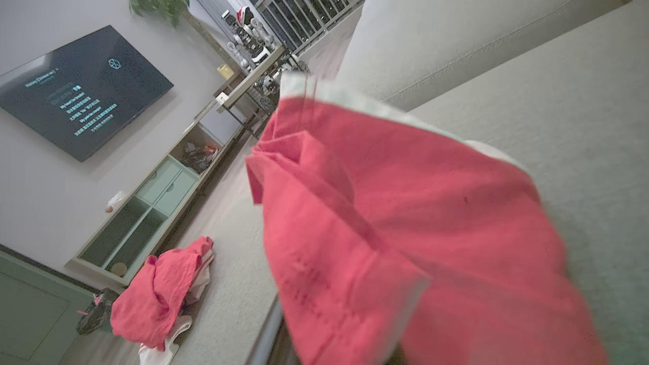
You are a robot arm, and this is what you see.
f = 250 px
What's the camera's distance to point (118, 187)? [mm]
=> 1882 millimeters
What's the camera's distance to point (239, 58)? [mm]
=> 2445 millimeters
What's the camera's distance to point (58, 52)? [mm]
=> 1756 millimeters
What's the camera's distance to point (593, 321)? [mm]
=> 104 millimeters
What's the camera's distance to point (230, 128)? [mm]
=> 2431 millimeters
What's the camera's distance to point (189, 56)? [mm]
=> 2649 millimeters
